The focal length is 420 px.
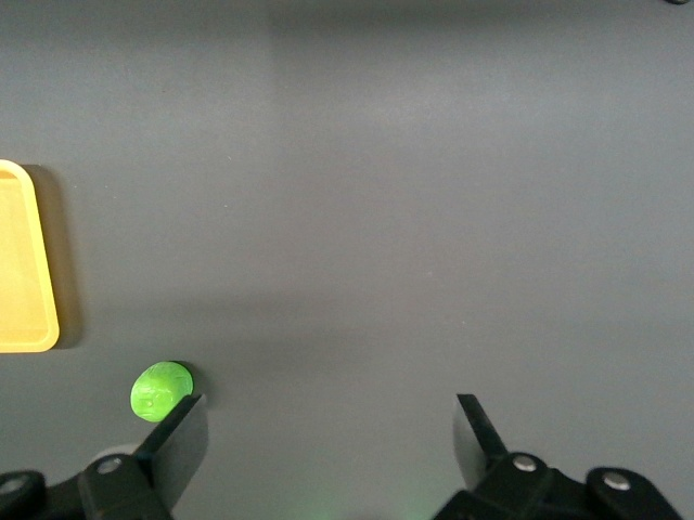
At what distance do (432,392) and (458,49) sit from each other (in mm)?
470

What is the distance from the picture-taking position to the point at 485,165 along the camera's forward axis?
0.550 meters

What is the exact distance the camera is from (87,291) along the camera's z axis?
59.8cm

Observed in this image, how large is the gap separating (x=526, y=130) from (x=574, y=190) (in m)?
0.103

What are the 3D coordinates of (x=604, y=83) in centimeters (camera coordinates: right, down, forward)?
(32.2, -22.5, 52.5)

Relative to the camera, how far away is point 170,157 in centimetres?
55.6

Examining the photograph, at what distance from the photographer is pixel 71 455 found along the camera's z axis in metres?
0.656

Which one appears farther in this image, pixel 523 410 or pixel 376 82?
pixel 523 410

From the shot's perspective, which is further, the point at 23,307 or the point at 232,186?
the point at 23,307

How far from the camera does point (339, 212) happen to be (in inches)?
22.31

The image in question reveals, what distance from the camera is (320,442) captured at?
64.1 cm

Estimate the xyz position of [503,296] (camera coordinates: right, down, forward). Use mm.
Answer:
(215, 48, 586)

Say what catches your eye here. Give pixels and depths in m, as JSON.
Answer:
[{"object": "apple", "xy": [161, 390], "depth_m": 0.560}]

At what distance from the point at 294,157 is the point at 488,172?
0.841 ft

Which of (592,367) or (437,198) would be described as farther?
(592,367)

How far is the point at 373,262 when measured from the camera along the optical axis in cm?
58.0

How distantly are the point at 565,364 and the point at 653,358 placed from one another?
12.6cm

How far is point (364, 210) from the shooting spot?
22.26 inches
